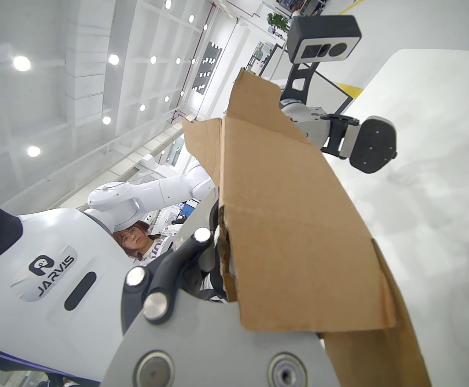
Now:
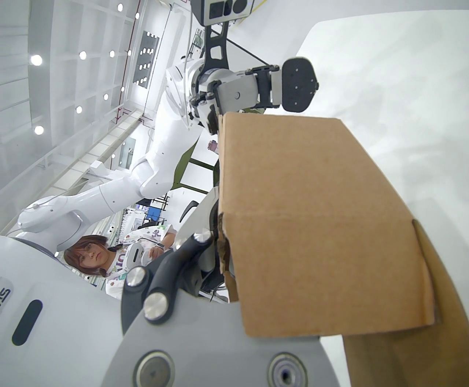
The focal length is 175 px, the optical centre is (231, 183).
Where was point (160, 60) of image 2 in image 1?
[219, 70]
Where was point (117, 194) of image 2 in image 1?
[172, 190]
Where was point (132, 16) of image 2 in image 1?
[200, 27]
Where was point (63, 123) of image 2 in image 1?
[128, 117]
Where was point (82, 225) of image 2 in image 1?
[138, 212]
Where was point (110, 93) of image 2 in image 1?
[171, 96]
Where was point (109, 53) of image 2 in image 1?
[175, 60]
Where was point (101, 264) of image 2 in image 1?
[139, 247]
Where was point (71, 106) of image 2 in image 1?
[136, 104]
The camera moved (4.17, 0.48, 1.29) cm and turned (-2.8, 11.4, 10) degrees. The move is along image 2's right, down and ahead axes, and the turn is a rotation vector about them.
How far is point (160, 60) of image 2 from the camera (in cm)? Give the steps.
Same point in image 1: (219, 70)
Lens distortion: small
Corrected for the turn = (219, 70) rotated by (2.8, -11.4, -10) degrees = (160, 59)
Parallax in y = 59 - 60 = -1 px, too small to triangulate
Depth ≈ 554.3 cm
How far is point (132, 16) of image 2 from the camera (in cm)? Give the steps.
Same point in image 1: (200, 27)
Lens distortion: too large to triangulate
Depth ≈ 500.1 cm
